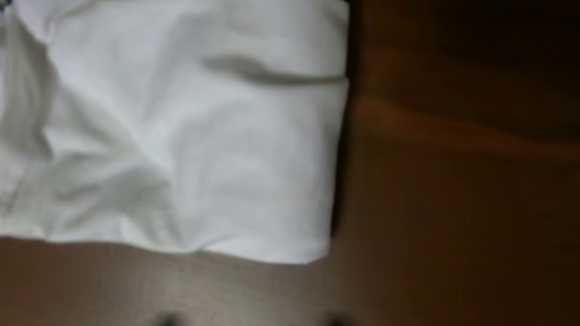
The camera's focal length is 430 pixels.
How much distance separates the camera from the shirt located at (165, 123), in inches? Somewhere near 8.5 in.
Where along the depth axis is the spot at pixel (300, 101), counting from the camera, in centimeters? About 20.6 cm.
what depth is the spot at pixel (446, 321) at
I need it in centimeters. 22.7 cm, roughly.
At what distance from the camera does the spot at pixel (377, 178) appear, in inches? Its depth is about 8.9 in.
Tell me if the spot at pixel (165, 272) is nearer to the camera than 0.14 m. nope
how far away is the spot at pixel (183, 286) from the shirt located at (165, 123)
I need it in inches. roughly 3.7 in
